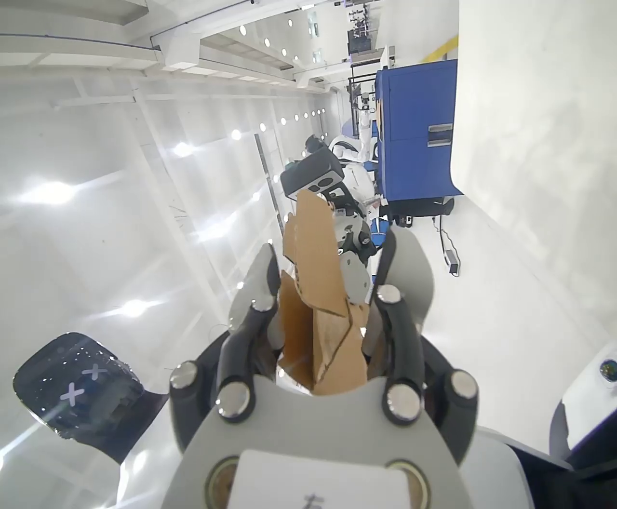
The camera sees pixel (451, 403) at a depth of 6 centimetres.
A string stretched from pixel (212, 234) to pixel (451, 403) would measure 497 centimetres.
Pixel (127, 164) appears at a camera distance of 332 centimetres.
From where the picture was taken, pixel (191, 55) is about 362 centimetres away.
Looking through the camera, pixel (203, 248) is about 430 centimetres away.
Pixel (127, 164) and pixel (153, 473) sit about 433 centimetres from each other.
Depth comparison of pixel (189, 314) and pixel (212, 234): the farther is pixel (212, 234).
